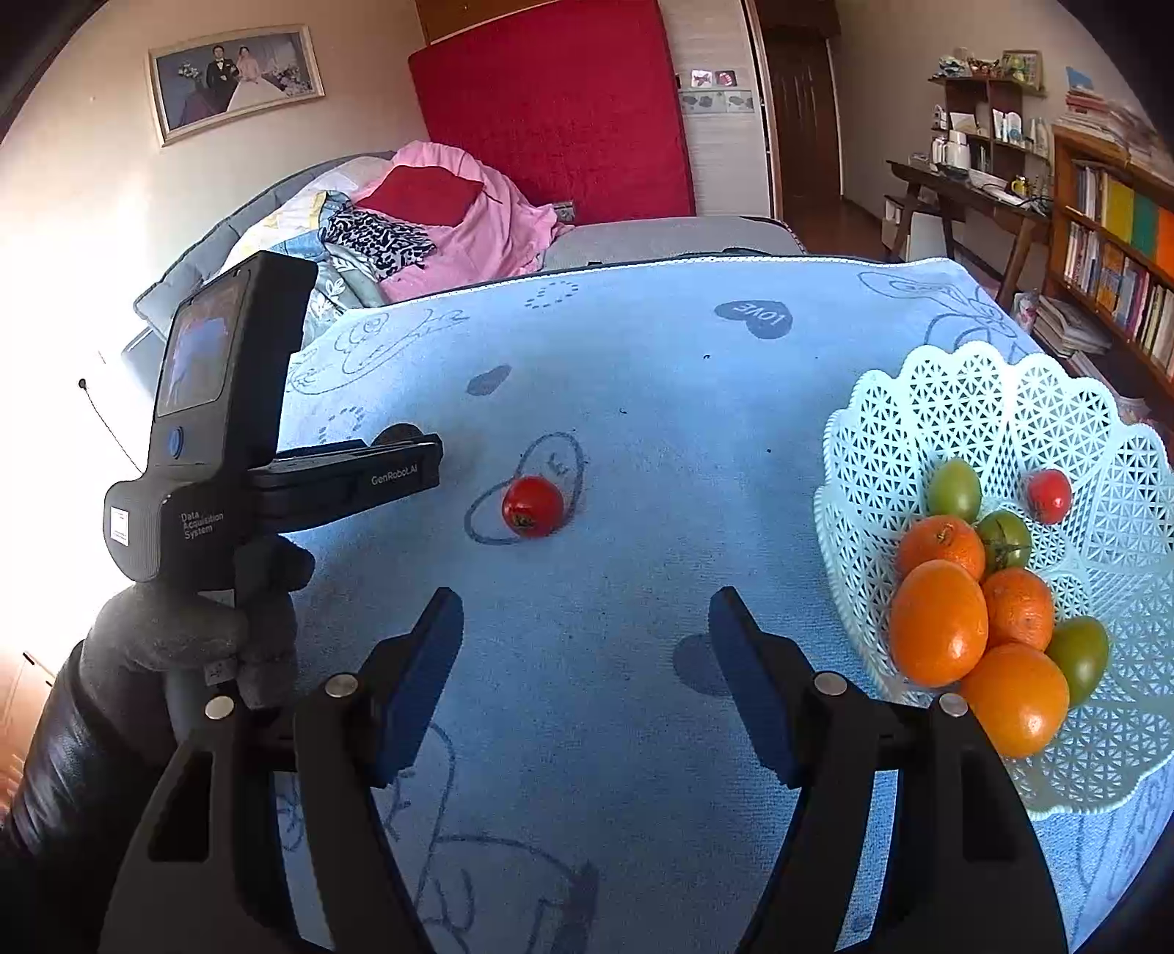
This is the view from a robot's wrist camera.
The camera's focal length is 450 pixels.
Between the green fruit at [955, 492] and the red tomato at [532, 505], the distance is nineteen centimetres.
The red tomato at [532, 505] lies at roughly twenty centimetres from the camera.
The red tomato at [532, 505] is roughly three centimetres across.
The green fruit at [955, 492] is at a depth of fifteen centimetres.
